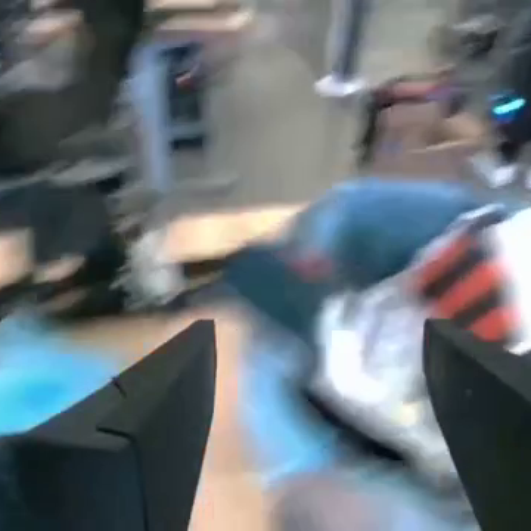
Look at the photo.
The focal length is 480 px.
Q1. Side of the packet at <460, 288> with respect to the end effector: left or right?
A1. Right.

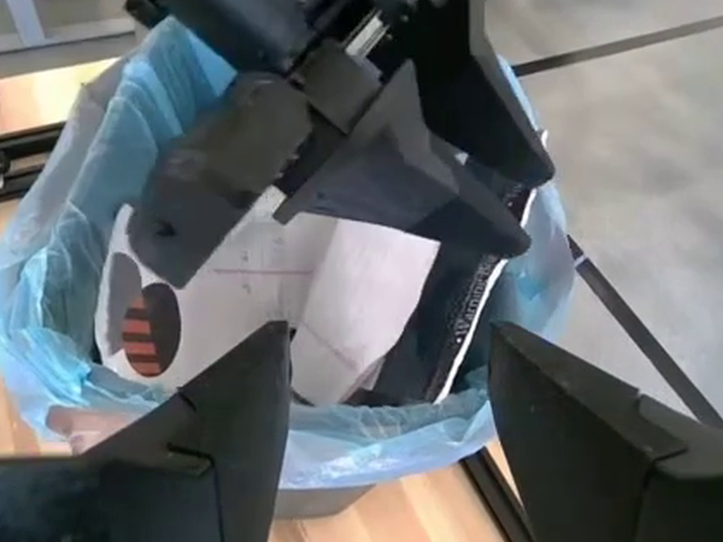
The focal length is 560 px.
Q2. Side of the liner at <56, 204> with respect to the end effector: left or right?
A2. Left.

